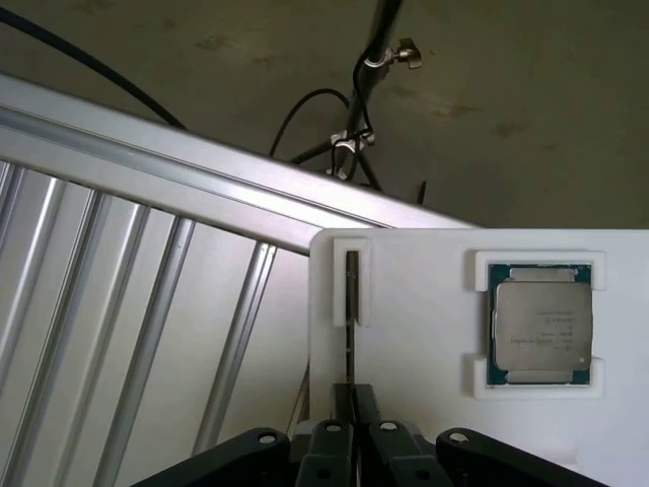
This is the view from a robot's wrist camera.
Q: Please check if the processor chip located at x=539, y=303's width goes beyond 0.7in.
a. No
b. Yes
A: b
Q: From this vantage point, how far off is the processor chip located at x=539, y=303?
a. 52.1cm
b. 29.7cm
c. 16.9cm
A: c
